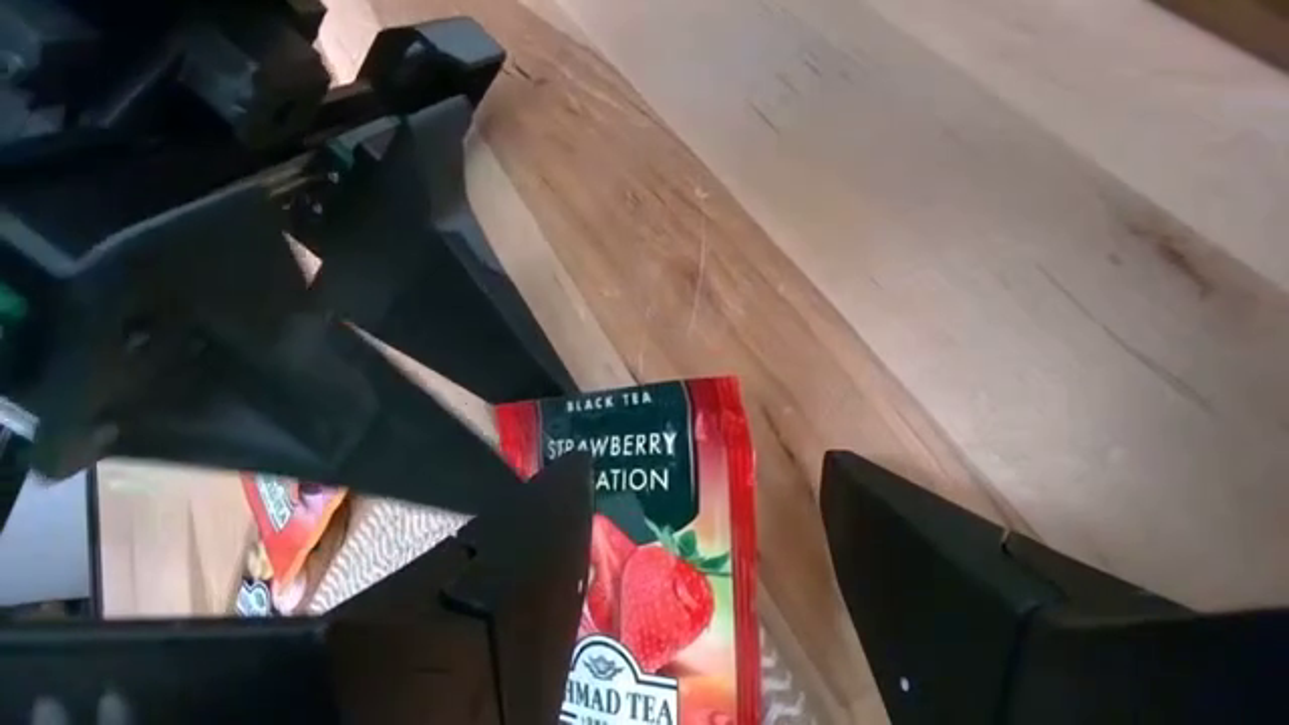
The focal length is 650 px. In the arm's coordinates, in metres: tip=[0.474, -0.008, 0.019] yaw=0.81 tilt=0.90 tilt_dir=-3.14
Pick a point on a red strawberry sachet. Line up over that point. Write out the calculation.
Red strawberry sachet: pixel (665, 667)
Going straight down, the gripper lands at: (754, 475)
Error right in the image ≈ -0.018 m
Error up in the image ≈ -0.034 m
Image right, in the arm's axes = (cos(yaw), sin(yaw)) = (cos(0.81), sin(0.81)) = (0.689, 0.724)
Image up, in the arm's axes = (-sin(yaw), cos(yaw)) = (-0.724, 0.689)
Move = error right · image right + error up · image up = -0.018 · (0.689, 0.724) + (-0.034) · (-0.724, 0.689) = (0.012, -0.036) m
New position = tip + move = (0.474, -0.008) + (0.012, -0.036) = (0.486, -0.044) m
Distance to move = √(0.012² + (-0.036)²) = 0.038 m
Lined up to begin with (within 0.02 m)? 0.038 ≥ 0.02, so no
